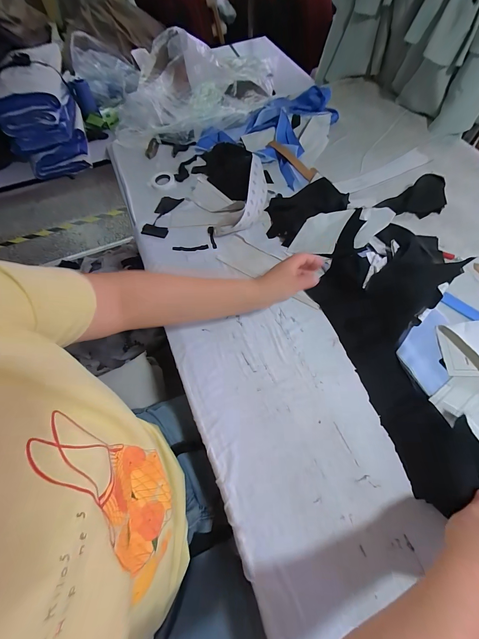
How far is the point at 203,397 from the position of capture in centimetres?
42.2

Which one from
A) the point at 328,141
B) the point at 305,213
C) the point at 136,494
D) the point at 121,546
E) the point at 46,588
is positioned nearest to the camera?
the point at 46,588

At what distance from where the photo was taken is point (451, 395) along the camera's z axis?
15.24 inches

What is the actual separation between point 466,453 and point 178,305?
0.438 m

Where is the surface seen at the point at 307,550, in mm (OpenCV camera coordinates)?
(89, 305, 333)

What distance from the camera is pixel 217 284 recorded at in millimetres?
386

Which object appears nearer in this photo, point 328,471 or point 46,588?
point 46,588

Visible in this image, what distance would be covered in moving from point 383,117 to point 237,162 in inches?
20.32

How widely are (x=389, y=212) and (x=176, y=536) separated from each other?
2.091 feet

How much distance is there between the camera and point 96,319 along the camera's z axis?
33.2 cm

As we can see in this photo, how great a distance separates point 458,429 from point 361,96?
1.035 metres

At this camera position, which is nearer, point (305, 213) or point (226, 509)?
point (226, 509)

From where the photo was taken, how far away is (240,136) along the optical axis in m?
0.711

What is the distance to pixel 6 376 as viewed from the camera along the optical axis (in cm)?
19.3

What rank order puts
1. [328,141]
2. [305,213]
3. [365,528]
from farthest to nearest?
[328,141]
[305,213]
[365,528]

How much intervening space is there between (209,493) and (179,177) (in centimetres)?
73.0

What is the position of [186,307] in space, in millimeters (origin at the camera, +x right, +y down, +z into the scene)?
(-79, -17, 374)

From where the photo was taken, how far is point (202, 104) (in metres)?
0.859

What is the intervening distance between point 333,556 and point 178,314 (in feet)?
1.260

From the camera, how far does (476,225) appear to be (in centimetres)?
55.9

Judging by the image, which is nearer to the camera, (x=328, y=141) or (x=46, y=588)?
(x=46, y=588)

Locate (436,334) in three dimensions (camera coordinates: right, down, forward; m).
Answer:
(0.338, 0.026, 0.433)

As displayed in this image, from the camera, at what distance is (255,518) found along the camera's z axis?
1.142 ft
